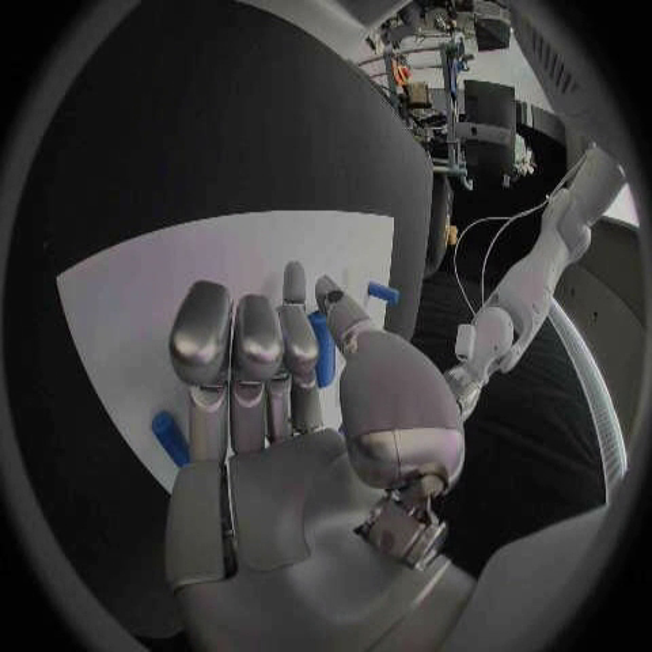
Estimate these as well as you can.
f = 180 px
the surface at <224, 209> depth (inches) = 3.5
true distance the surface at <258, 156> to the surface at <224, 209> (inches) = 1.5
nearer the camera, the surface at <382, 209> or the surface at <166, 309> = surface at <166, 309>
